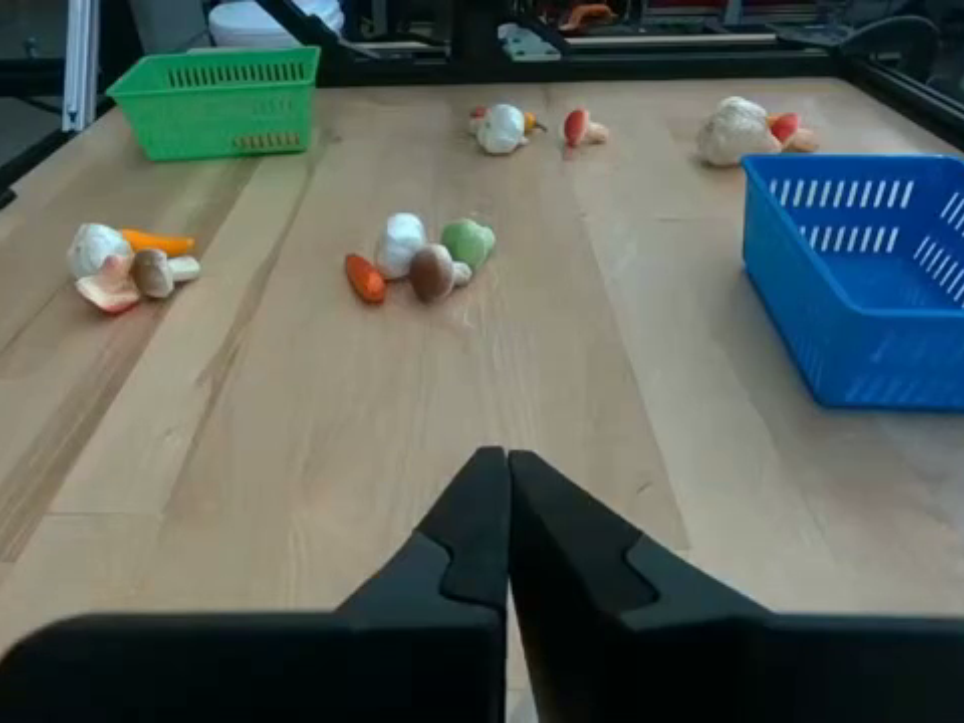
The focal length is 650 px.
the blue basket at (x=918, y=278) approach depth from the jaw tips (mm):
243
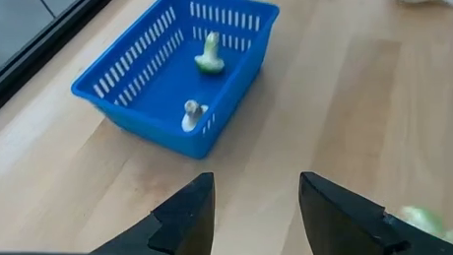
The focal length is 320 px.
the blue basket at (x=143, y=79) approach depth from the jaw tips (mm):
202
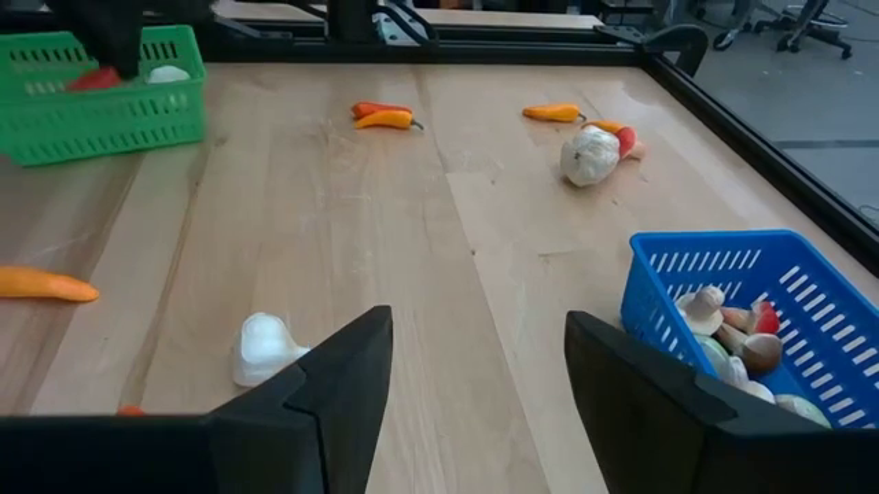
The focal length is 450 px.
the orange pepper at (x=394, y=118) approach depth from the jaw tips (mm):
323
